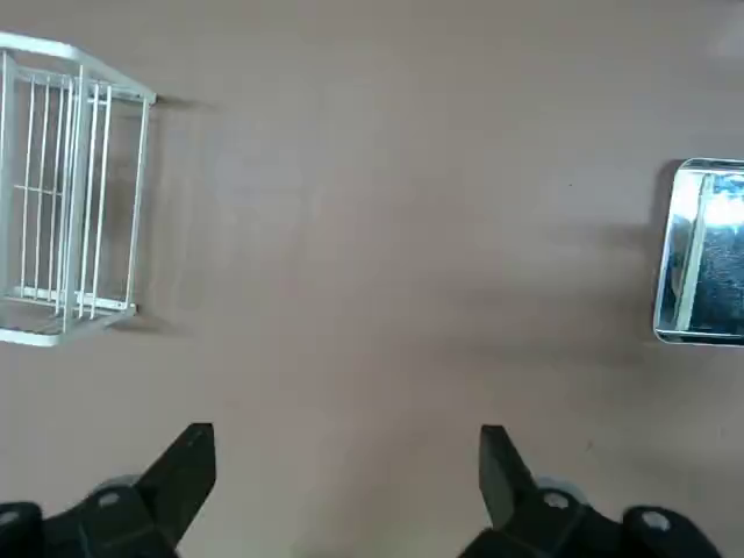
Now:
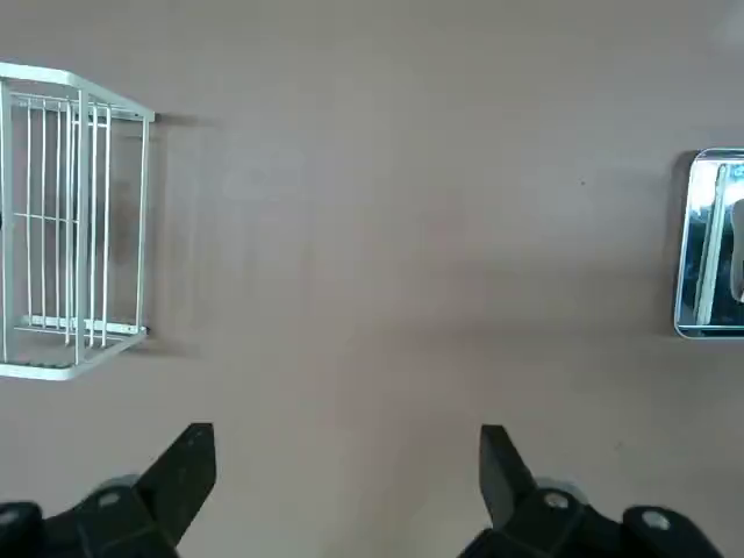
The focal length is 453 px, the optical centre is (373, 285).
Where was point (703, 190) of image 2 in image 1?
[686, 199]
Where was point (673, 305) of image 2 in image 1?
[653, 310]
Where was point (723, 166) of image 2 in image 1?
[708, 176]
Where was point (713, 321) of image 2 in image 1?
[691, 327]
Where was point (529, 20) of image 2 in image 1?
[525, 24]
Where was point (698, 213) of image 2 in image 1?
[680, 221]
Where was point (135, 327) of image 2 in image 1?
[125, 303]
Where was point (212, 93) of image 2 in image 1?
[212, 79]
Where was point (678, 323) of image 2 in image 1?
[657, 328]
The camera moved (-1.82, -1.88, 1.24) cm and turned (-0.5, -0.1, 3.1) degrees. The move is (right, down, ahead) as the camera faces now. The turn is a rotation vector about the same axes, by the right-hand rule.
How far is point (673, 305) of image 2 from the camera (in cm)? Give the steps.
In image 1: (653, 310)
Lens distortion: small
Without the rotation = (653, 310) rotated by (0.5, 0.1, -3.1) degrees = (655, 291)
Parallax in x = 655 - 673 = -18 px
Pixels from centre = 655 - 373 = 282 px
Depth = (focal length · move right - pixels from centre · move ahead) / parallax = (453 · (-1.82) - 282 · 1.24) / (-18) = (-824.46 - 349.68) / (-18) = -1174.14 / (-18) = 65.2 cm
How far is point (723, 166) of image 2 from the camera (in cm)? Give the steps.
In image 1: (708, 176)
Lens distortion: small
Without the rotation = (708, 176) rotated by (0.5, 0.1, -3.1) degrees = (703, 154)
Parallax in x = 703 - 723 = -20 px
Pixels from centre = 703 - 373 = 330 px
Depth = (focal length · move right - pixels from centre · move ahead) / parallax = (453 · (-1.82) - 330 · 1.24) / (-20) = (-824.46 - 409.2) / (-20) = -1233.66 / (-20) = 61.7 cm
